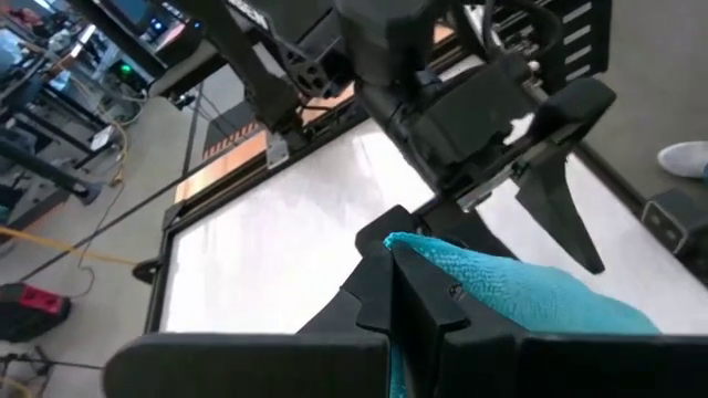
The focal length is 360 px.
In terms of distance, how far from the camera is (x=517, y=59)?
0.197 m

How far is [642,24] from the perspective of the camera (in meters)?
1.471

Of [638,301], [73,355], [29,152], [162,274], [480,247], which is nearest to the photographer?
[480,247]

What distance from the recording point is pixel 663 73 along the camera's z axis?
1304 millimetres

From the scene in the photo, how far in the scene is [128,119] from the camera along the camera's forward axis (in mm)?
4039

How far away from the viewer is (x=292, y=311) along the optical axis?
527mm

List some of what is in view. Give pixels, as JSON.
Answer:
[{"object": "towel", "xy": [520, 287]}]

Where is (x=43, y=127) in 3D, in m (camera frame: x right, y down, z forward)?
(-3.126, -0.752, 3.531)

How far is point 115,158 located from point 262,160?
11.968ft

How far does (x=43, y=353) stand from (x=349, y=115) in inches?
108.69

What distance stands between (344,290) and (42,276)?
3.919 meters

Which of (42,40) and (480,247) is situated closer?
(480,247)

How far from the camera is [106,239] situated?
2764 millimetres

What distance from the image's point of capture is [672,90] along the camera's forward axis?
4.111 ft

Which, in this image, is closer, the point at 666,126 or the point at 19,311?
the point at 666,126

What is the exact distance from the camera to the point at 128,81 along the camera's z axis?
13.018 feet

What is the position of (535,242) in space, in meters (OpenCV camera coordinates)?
(0.207, 0.046, 0.412)

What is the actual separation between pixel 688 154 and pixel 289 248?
1231 mm
